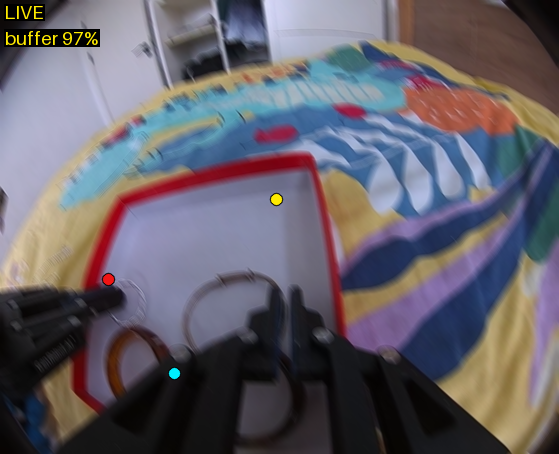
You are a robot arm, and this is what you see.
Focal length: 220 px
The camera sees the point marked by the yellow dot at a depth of 0.187 meters.
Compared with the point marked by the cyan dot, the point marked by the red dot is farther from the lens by 0.100 meters.
